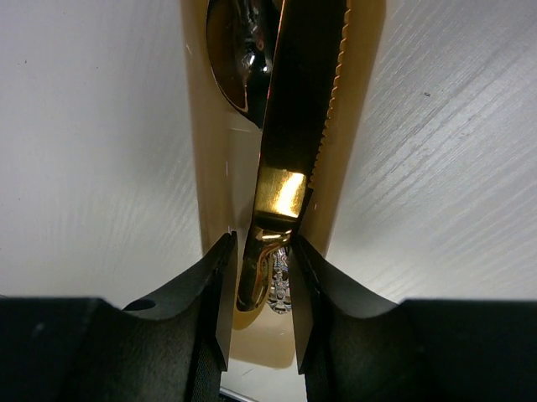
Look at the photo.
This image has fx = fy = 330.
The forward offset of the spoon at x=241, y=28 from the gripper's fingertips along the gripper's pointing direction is nineteen millimetres.
